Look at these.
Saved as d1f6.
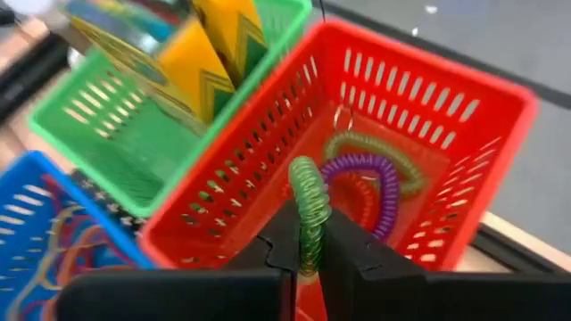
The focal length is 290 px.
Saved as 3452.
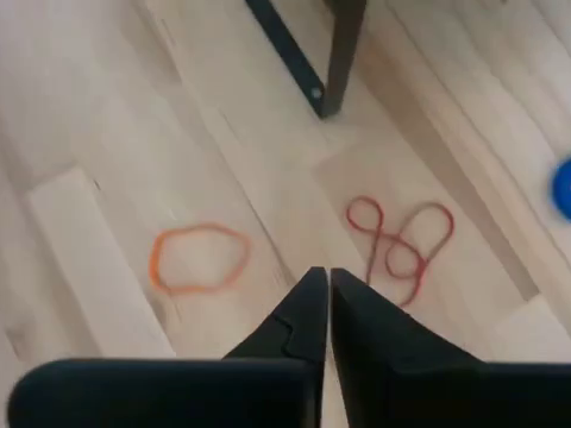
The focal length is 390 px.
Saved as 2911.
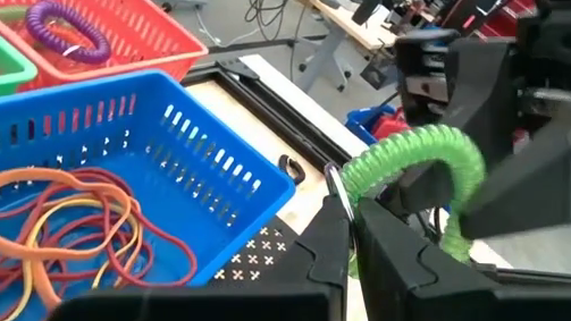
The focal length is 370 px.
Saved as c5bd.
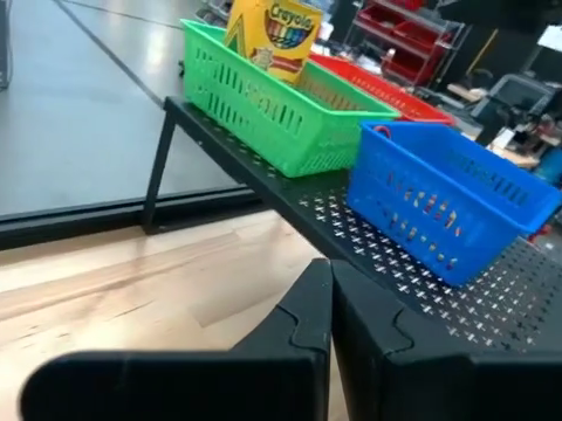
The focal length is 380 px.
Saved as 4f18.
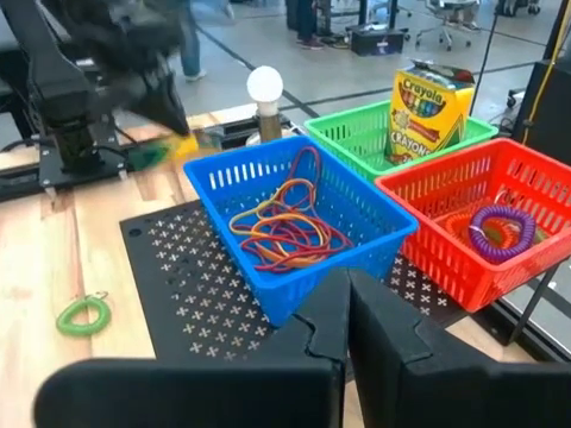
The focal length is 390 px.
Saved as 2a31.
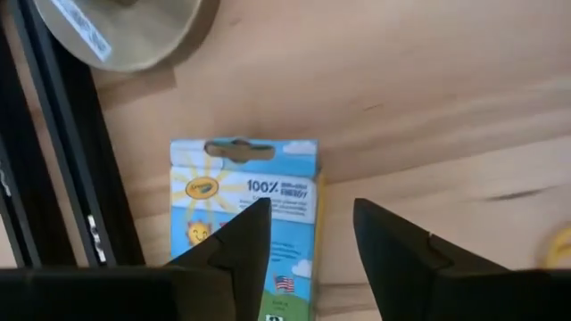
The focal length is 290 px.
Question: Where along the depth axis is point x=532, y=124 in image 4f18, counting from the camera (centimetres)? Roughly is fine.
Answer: Close to 208 centimetres.

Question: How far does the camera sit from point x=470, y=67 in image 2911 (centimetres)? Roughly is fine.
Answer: Roughly 15 centimetres.

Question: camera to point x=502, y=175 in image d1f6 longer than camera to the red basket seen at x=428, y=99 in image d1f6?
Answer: no

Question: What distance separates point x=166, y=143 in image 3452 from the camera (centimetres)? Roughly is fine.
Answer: Estimated at 27 centimetres.

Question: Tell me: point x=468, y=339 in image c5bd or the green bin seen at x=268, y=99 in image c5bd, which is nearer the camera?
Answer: Pretty sure it's point x=468, y=339 in image c5bd.

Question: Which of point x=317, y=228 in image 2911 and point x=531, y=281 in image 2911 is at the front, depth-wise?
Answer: Point x=317, y=228 in image 2911 is closer to the camera.

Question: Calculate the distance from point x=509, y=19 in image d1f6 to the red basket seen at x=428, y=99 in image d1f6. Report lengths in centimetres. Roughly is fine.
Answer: That's roughly 170 centimetres.

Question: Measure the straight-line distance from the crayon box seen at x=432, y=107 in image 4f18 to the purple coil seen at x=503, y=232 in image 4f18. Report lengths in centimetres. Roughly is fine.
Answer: Estimated: 13 centimetres.

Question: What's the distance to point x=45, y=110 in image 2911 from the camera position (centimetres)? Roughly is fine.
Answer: Somewhere near 18 centimetres.

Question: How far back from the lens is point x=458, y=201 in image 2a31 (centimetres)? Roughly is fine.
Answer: 14 centimetres, roughly.

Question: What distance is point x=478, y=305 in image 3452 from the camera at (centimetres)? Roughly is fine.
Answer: Approximately 25 centimetres.

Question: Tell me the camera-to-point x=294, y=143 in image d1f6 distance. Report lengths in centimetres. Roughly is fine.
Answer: Point x=294, y=143 in image d1f6 sits about 19 centimetres away.

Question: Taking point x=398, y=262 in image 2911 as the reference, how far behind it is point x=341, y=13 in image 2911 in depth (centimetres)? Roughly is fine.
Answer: Roughly 165 centimetres farther from the camera.

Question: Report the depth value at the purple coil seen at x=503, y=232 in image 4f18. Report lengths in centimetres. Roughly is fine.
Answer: 29 centimetres.

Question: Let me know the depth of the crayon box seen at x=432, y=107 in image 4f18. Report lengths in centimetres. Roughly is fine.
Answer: It's 34 centimetres away.

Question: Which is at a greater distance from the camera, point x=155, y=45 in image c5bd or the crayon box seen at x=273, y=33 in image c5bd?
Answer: I think point x=155, y=45 in image c5bd.

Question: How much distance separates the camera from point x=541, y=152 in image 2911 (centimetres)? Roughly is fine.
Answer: Point x=541, y=152 in image 2911 sits about 10 centimetres away.

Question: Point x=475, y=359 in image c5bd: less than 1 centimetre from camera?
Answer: no

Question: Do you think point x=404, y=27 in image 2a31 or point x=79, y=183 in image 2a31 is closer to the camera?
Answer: Point x=404, y=27 in image 2a31 sits closer.

